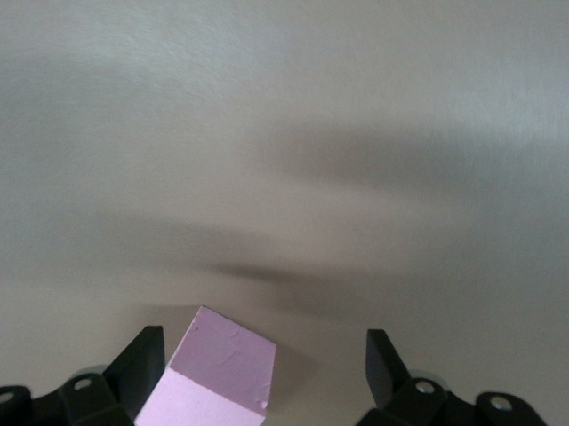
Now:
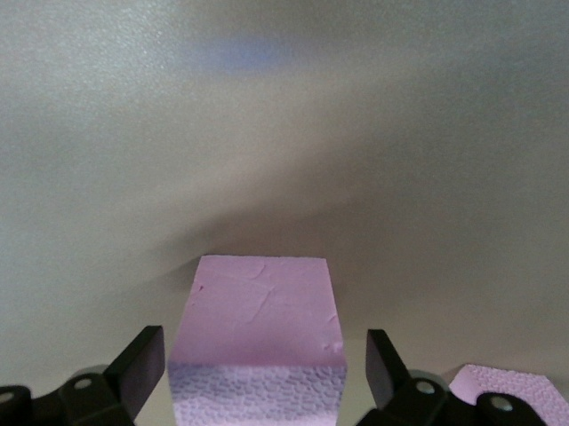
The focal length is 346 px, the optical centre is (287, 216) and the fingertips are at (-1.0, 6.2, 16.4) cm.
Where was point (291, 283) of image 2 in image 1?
[249, 351]
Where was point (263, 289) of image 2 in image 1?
[232, 348]
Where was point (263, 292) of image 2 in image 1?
[232, 349]
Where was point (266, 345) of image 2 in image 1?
[225, 384]
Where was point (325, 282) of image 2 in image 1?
[270, 361]
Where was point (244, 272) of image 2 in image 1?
[225, 331]
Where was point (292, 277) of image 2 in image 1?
[251, 348]
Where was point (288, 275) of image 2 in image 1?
[249, 345]
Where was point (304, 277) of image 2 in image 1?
[258, 351]
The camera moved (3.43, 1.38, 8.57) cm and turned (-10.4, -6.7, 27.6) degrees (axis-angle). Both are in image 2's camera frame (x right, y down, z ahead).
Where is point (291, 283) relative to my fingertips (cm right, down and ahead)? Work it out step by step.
Match in image 1: (249, 351)
Lens distortion: small
Corrected for the turn = (249, 351) rotated by (10.4, 6.7, -27.6) degrees = (338, 278)
Shift in x = 338 - 291 = 47 px
Pixels from centre = 338 - 287 = 51 px
Depth = (focal length * move right - pixels from centre * move ahead) / shift = (346 * 3.43 - 51 * 8.57) / 47 = (1186.78 - 437.07) / 47 = 749.71 / 47 = 16.0 cm
Right of the camera = (x - centre x) * depth / focal length = (291 - 287) * 16.0 / 346 = 0.2 cm
Down from the camera = (y - centre y) * depth / focal length = (283 - 216) * 16.0 / 346 = 3.1 cm
Offset = (right, down, depth) - fingertips = (0.2, 3.1, 16.0) - (-1.0, 6.2, 16.4) = (1.2, -3.1, -0.4) cm
Would closing now pinch that exact spot? no
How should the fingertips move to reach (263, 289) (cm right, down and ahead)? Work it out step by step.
Match in image 1: (232, 348)
Lens distortion: small
Corrected for the turn = (232, 348) rotated by (10.4, 6.7, -27.6) degrees = (322, 282)
Shift in x = 322 - 263 = 59 px
Pixels from centre = 322 - 287 = 35 px
Depth = (focal length * move right - pixels from centre * move ahead) / shift = (346 * 3.43 - 35 * 8.57) / 59 = (1186.78 - 299.95) / 59 = 886.83 / 59 = 15.0 cm
Right of the camera = (x - centre x) * depth / focal length = (263 - 287) * 15.0 / 346 = -1.0 cm
Down from the camera = (y - centre y) * depth / focal length = (289 - 216) * 15.0 / 346 = 3.2 cm
Offset = (right, down, depth) - fingertips = (-1.0, 3.2, 15.0) - (-1.0, 6.2, 16.4) = (0.0, -3.0, -1.4) cm
Would closing now pinch that exact spot? no
